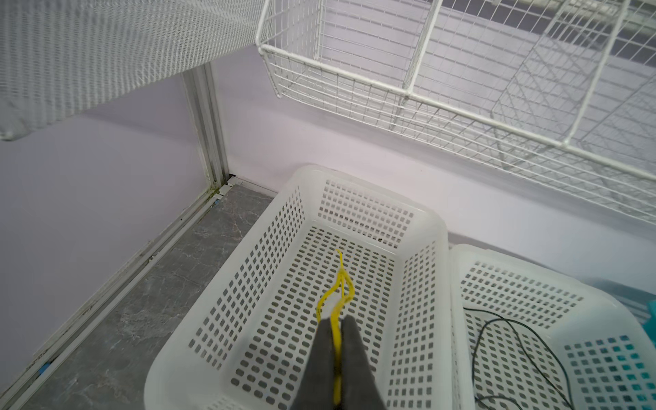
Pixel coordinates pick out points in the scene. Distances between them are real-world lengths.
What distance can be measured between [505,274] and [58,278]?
0.624 metres

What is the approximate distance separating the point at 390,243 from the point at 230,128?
0.375 meters

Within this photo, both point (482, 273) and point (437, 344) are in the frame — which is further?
point (482, 273)

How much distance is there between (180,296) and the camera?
1.103 feet

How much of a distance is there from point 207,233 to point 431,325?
377mm

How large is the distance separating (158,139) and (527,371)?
2.160 feet

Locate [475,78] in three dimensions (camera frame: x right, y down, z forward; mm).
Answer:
(177, -143, 285)

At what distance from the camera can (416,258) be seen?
0.385 metres

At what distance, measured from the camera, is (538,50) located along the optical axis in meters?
0.250

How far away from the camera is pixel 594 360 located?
1.084ft

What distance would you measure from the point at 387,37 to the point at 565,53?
7.53 inches

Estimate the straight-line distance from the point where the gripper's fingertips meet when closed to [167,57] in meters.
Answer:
0.207

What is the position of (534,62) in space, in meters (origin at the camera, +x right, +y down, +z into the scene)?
(0.226, -0.146, 0.258)

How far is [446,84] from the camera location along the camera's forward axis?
29.9 centimetres

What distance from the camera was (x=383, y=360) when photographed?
318mm

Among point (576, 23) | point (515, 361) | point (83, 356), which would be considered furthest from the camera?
point (515, 361)

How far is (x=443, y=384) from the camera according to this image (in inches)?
8.90

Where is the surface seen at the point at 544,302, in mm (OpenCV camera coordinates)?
(332, 148, 360)

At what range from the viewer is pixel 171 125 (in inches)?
15.16

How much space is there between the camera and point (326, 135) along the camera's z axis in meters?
0.401

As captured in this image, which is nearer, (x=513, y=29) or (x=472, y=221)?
(x=513, y=29)

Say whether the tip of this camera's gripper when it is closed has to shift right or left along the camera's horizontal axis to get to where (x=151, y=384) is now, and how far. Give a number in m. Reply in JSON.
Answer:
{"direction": "left", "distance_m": 0.149}

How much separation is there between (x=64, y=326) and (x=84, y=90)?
0.380 meters

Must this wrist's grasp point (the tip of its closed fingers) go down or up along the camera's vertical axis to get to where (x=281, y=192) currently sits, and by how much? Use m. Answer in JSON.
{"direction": "up", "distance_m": 0.064}

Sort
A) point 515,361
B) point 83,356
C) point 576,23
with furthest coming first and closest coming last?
1. point 515,361
2. point 83,356
3. point 576,23

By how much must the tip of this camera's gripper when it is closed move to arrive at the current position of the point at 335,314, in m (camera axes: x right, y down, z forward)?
(0.003, 0.003, 0.024)
